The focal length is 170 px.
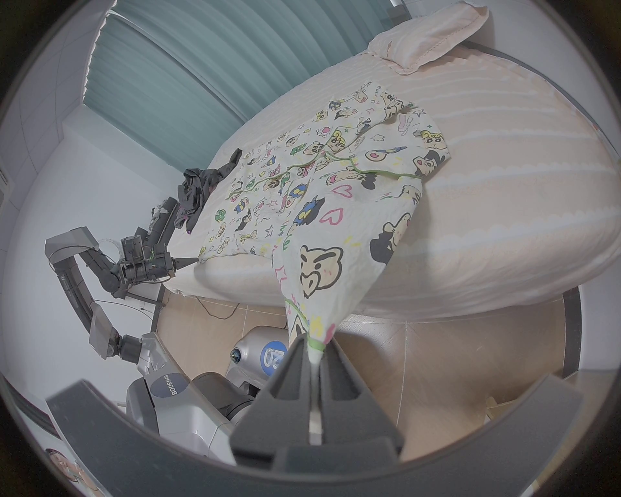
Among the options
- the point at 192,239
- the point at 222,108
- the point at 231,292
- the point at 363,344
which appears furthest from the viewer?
the point at 222,108

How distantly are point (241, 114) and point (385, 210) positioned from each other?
2.05 metres

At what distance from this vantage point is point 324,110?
1.254ft

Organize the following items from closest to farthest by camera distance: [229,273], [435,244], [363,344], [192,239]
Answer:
[435,244] → [229,273] → [363,344] → [192,239]

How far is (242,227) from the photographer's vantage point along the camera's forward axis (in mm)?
372

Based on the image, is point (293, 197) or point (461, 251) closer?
point (461, 251)

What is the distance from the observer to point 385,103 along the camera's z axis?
0.25 m

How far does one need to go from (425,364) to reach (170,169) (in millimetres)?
3470

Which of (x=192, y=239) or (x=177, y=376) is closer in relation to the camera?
(x=177, y=376)

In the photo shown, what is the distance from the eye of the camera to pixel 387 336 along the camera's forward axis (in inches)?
18.96

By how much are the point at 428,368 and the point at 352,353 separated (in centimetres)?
25.4

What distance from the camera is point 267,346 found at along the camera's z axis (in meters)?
0.42

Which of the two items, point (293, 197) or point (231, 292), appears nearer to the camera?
point (293, 197)

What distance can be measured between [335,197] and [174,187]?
3.12 m

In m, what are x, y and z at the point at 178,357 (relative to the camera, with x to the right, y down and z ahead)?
(-1.284, 1.057, 1.186)

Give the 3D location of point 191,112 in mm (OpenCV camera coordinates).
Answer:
(-1352, -1542, 1311)

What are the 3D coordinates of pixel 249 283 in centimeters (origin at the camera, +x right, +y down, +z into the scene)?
(-12.3, 7.1, 32.4)

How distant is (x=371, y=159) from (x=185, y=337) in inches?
74.30

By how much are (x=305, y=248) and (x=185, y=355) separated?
177.5 cm

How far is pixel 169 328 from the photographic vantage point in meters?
1.53

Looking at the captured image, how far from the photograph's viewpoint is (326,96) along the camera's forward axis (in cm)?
47.9

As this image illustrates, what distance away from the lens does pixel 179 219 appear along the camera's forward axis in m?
0.87

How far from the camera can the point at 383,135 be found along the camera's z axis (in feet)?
0.77
